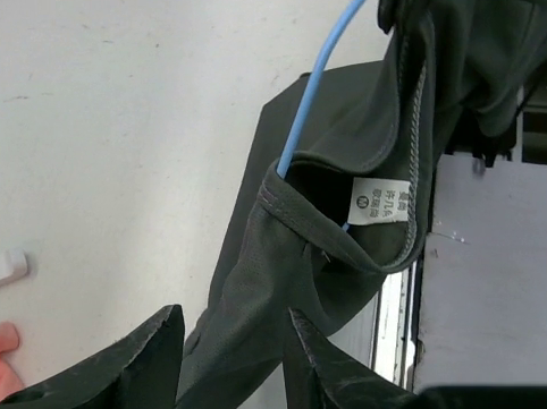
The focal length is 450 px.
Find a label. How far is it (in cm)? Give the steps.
Location: (380, 201)
Edge pixels: (351, 201), (409, 201)
Size in pixels = 409 - 351 = 58 px
Physical size: about 2.9 cm
Depth = focal length * physical size / size in pixels = 450 * 2.9 / 58 = 22.5 cm
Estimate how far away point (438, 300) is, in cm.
44.7
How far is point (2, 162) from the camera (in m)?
0.556
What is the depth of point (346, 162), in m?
0.212
